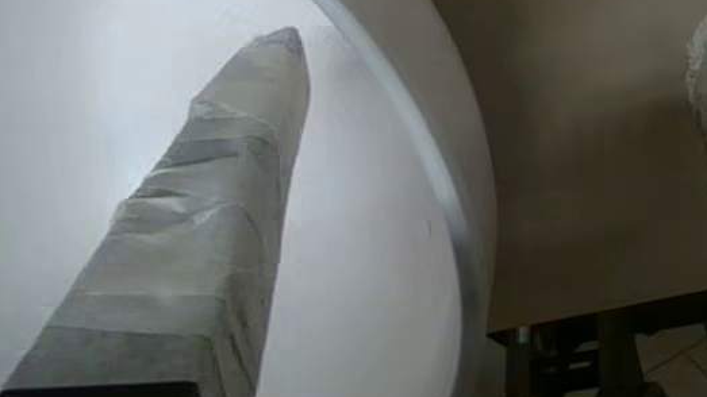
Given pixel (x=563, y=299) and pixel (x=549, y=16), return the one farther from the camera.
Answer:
pixel (x=563, y=299)
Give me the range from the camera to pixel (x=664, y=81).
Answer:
143 millimetres
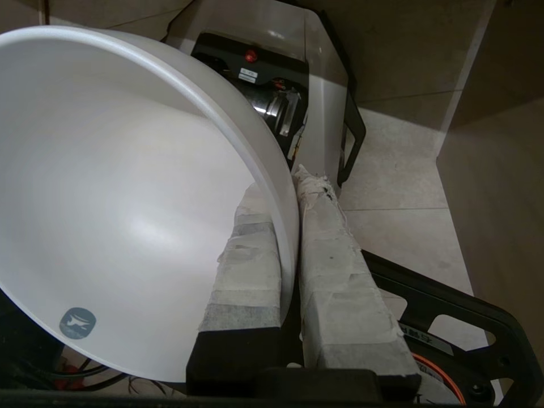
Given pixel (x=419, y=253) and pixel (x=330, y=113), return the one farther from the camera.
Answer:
pixel (x=419, y=253)
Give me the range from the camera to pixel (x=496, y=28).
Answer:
696 millimetres
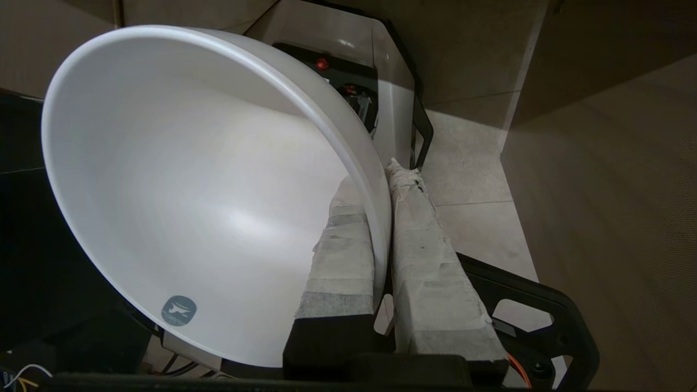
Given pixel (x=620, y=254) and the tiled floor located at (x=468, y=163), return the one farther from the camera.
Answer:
the tiled floor located at (x=468, y=163)
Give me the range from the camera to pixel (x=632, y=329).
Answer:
306 millimetres
